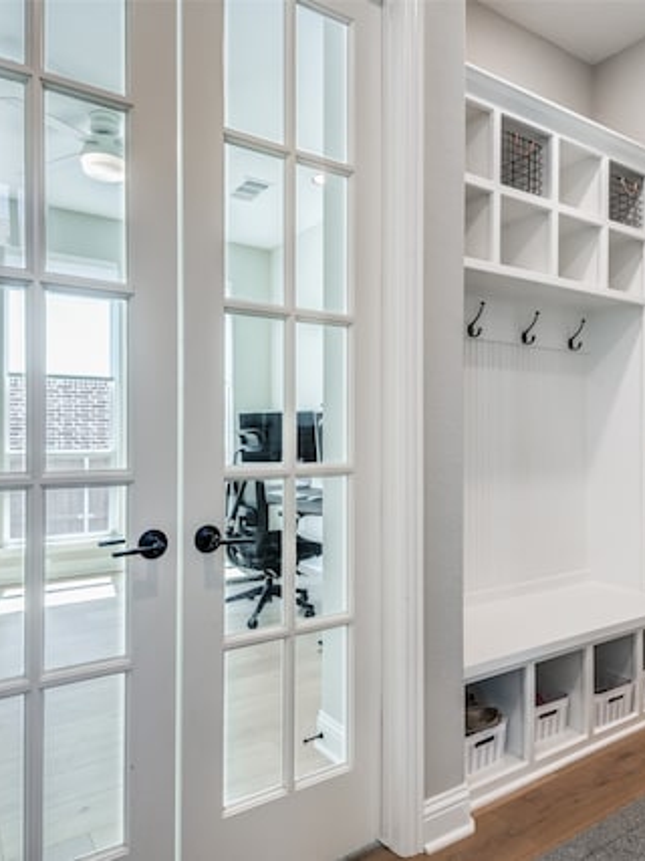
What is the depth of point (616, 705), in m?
2.352
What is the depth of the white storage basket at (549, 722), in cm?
219.3
